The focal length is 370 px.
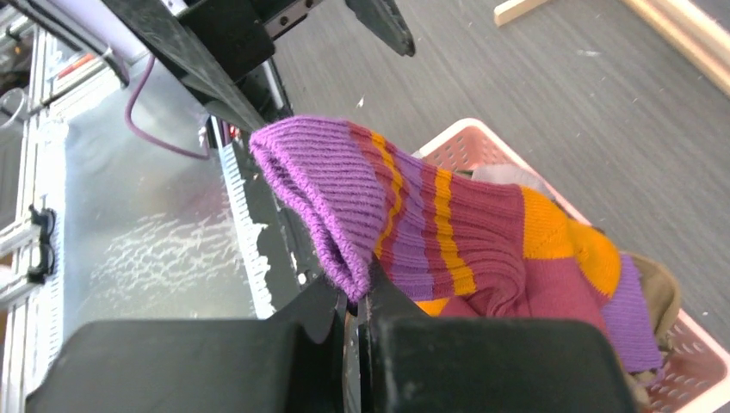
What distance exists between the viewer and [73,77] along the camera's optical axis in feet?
2.769

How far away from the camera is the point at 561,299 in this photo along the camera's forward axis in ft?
0.681

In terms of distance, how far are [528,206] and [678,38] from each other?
1.180 feet

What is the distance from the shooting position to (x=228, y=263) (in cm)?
51.6

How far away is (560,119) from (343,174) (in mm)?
402

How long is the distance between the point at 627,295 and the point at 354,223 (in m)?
0.218

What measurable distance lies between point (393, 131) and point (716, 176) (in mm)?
343

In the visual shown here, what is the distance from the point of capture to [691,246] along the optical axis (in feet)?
1.139

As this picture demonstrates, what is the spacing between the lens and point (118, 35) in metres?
0.732

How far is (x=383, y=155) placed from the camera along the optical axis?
5.78 inches

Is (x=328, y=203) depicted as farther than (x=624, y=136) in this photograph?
No

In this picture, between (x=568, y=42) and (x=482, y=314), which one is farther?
(x=568, y=42)

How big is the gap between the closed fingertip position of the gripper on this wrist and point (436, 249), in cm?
3.6

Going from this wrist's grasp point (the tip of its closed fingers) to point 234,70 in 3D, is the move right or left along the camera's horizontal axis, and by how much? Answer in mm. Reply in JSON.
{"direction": "left", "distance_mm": 76}

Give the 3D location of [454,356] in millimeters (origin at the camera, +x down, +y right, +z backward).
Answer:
(13, 8, -32)

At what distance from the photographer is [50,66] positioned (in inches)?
35.38

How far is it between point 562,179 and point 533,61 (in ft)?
0.545

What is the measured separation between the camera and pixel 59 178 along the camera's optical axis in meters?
0.726

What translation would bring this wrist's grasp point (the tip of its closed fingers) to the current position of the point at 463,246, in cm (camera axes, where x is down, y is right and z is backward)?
(-0.2, 5.0, -2.1)

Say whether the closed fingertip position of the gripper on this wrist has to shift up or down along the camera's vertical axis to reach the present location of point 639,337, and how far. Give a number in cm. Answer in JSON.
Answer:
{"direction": "down", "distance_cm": 6.0}

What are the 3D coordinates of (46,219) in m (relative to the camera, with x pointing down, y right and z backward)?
(0.016, -0.580, -0.681)

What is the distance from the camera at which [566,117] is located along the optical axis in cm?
42.9

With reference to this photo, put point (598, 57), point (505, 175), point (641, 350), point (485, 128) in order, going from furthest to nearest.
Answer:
1. point (598, 57)
2. point (485, 128)
3. point (505, 175)
4. point (641, 350)

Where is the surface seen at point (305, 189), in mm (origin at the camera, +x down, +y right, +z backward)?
(-6, -16, -110)

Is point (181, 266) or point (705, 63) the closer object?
point (705, 63)

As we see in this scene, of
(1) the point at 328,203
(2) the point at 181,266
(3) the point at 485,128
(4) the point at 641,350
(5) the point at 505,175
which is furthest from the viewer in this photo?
(2) the point at 181,266

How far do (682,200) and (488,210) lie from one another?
12.05 inches
